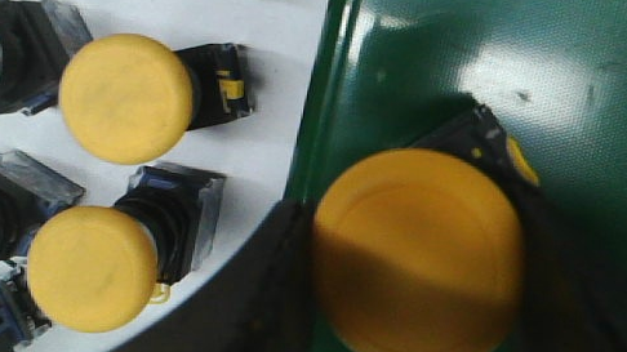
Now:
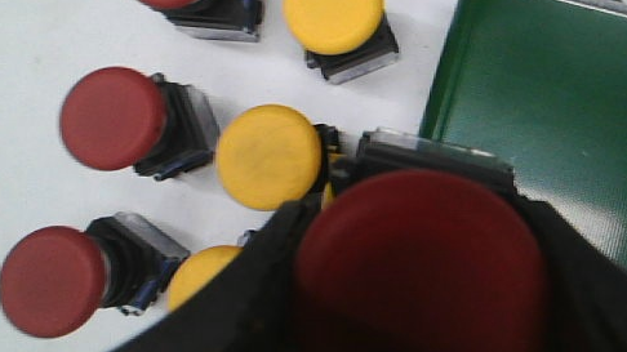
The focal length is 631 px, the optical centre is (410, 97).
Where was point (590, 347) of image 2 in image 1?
on the gripper
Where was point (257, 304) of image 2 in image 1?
on the gripper
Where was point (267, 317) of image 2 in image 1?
on the gripper
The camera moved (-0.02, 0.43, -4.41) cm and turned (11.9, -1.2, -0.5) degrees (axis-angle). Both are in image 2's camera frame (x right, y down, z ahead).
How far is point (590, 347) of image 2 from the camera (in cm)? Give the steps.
In image 1: it moves with the camera, so can't triangulate
Depth by eye ≈ 7.8 cm
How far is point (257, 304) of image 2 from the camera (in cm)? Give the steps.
In image 1: it moves with the camera, so can't triangulate
Depth by eye ≈ 8.1 cm
